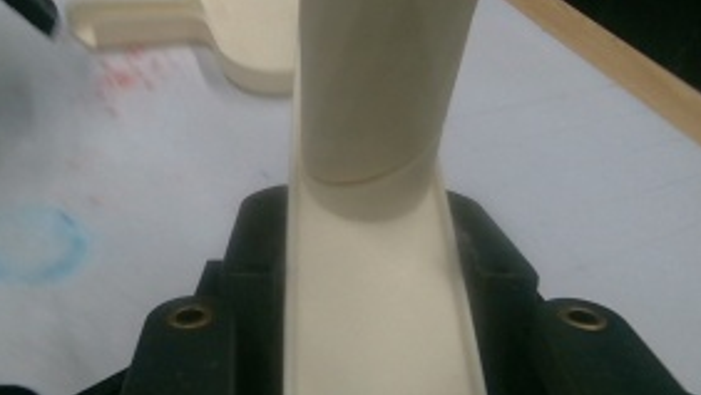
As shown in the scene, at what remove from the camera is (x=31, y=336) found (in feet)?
0.64

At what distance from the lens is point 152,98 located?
1.012 feet

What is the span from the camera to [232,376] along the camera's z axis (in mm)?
60

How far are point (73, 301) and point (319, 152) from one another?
0.17 metres

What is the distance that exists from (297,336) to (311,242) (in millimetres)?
17

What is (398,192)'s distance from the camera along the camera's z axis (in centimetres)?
9.4

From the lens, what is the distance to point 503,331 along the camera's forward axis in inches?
3.17

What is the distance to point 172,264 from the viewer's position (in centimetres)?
22.9

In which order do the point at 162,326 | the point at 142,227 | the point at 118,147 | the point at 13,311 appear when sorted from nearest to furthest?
the point at 162,326 → the point at 13,311 → the point at 142,227 → the point at 118,147

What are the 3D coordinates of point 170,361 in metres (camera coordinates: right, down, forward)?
(-0.021, 0.019, 0.062)

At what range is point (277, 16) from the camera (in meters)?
0.40

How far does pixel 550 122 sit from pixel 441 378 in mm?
310

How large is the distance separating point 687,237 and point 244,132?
0.795 feet

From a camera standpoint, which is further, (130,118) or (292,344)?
(130,118)

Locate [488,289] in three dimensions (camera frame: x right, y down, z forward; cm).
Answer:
(2.0, 1.3, 8.0)

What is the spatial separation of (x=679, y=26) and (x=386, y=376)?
66.46 inches

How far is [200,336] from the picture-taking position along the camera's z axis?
6.6cm

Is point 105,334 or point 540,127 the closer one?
point 105,334

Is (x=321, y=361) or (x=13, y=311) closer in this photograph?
(x=321, y=361)

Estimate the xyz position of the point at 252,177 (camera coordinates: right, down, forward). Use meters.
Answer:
(-0.051, -0.010, 0.275)

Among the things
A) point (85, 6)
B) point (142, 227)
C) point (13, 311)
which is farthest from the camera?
point (85, 6)

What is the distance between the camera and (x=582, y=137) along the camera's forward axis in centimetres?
34.7
